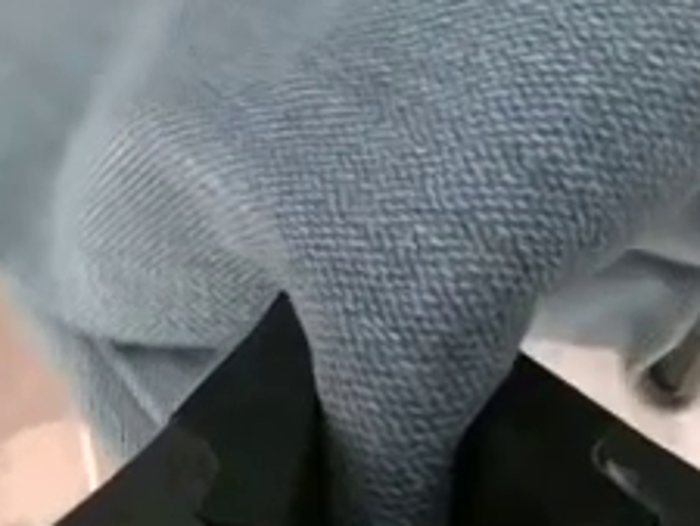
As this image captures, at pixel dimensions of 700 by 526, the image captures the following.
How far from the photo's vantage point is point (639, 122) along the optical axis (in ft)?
0.269

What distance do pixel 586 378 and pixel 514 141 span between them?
0.126 metres

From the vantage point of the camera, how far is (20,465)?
330mm

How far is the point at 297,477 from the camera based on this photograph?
68mm

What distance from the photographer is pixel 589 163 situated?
8.1 cm

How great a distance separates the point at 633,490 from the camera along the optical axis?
6.7 cm

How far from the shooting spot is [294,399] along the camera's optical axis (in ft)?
0.263

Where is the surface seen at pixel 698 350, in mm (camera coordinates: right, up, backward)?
(62, -15, -189)

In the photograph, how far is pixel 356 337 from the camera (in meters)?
0.081

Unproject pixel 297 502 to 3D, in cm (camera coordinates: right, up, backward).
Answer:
(-0.4, -1.5, -6.6)

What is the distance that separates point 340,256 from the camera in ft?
0.272

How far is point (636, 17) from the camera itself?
83 mm

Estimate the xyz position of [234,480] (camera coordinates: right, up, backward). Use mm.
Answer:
(-8, -14, -67)

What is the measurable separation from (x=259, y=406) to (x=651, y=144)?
0.123ft
